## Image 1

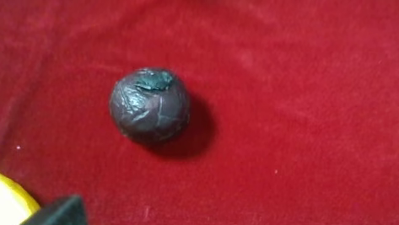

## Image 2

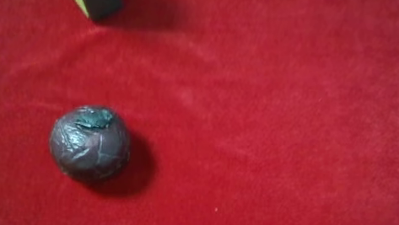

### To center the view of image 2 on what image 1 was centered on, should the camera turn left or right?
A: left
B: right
A

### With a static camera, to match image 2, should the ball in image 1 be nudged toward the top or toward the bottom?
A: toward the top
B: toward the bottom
B

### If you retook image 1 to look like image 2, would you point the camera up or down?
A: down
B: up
B

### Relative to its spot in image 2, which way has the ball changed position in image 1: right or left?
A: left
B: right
B

